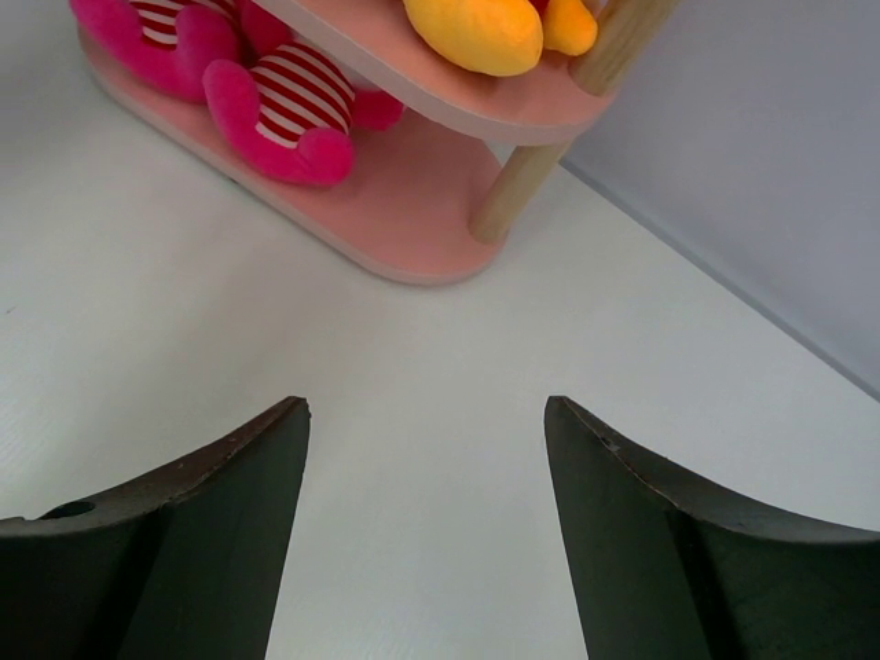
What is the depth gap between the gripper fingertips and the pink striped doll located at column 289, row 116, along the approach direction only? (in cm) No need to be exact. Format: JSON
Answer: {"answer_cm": 28}
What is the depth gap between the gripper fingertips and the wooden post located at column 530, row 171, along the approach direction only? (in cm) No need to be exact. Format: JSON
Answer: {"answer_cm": 25}
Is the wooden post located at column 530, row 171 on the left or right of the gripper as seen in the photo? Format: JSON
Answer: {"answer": "right"}
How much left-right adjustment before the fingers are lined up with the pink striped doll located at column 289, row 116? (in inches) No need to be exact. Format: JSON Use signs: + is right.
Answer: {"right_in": -4}
